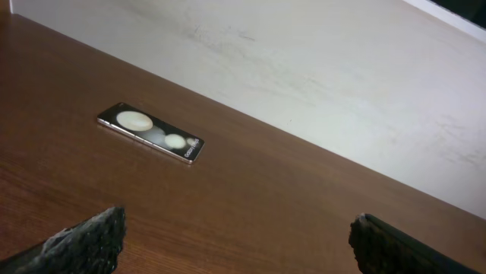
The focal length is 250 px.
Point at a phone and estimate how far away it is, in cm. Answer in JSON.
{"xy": [135, 124], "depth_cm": 39.9}
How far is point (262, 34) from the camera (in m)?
0.542
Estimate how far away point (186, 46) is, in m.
0.568
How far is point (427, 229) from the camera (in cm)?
52.9
